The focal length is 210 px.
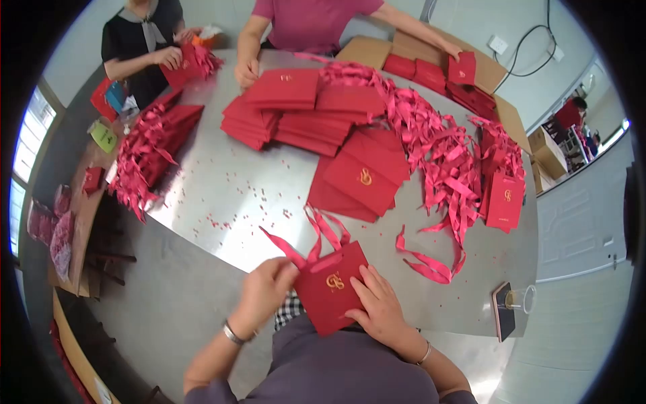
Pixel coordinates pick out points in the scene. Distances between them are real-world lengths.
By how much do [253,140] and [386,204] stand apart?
311 mm

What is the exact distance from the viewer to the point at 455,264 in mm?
389

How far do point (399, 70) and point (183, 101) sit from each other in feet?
2.880

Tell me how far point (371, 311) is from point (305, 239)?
0.579 ft

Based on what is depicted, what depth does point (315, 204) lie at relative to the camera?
0.403 metres

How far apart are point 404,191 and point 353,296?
25.2 centimetres

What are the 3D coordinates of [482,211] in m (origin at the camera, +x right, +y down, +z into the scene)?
(0.403, -0.003, 0.420)

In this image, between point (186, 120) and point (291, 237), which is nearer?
point (291, 237)

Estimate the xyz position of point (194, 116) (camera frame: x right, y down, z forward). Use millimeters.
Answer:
(-378, -276, 454)

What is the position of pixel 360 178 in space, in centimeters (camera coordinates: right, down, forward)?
(6.6, -6.7, 39.8)

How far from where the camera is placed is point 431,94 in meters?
0.653

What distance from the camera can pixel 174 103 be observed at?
47.6 centimetres

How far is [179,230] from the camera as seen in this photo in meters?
0.381

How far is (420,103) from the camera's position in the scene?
488 millimetres

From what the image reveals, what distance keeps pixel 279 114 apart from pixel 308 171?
14.0 centimetres

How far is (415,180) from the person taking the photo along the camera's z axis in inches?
17.70

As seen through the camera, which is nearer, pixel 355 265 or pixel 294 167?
pixel 355 265

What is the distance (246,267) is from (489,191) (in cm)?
59.6

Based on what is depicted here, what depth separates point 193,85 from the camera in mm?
525

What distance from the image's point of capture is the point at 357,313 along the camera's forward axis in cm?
33.2
